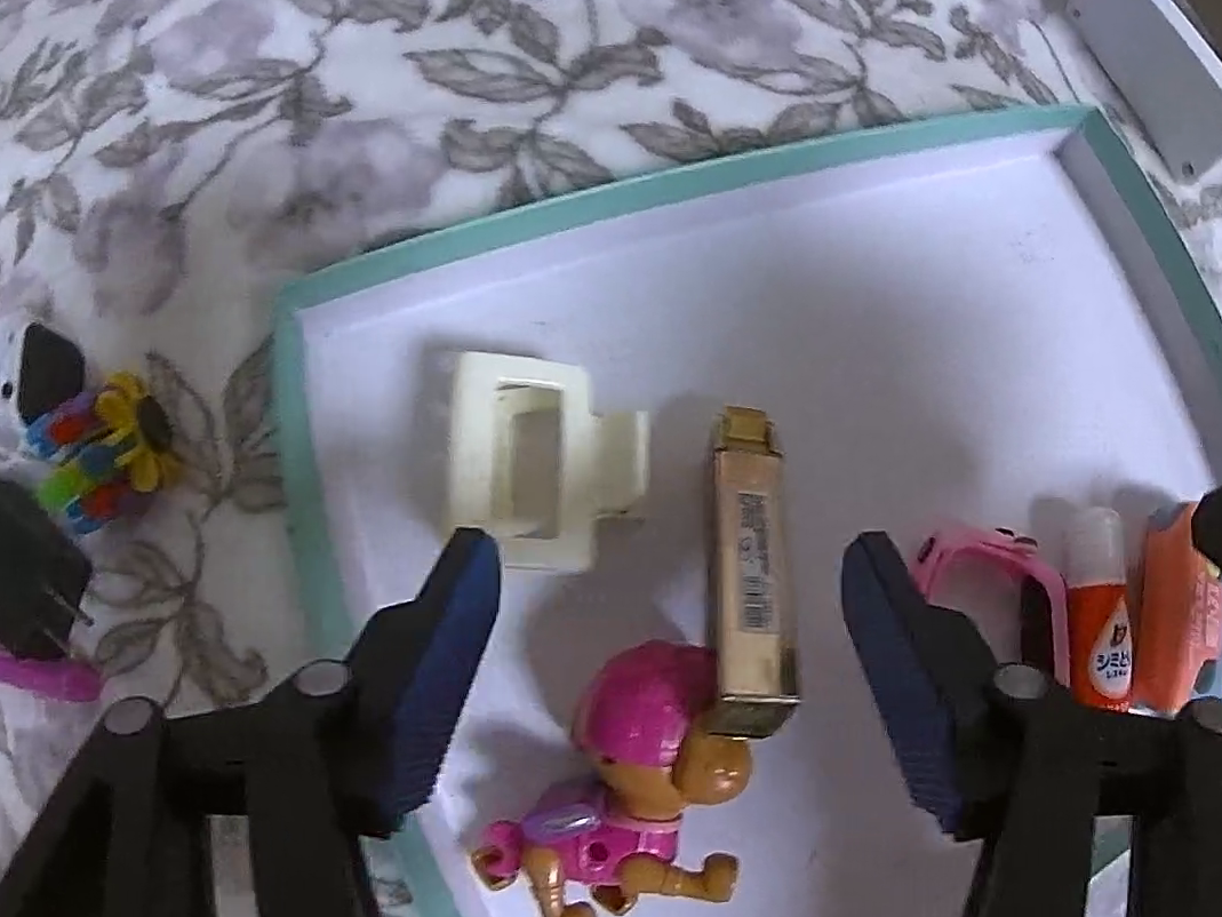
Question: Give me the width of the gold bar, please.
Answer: 1.6 cm

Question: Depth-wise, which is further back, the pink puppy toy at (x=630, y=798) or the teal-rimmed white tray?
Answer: the teal-rimmed white tray

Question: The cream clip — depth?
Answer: 16.1 cm

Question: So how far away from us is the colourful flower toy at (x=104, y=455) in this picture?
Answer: 14.4 cm

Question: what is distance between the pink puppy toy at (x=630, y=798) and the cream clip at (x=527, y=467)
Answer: 8.0 cm

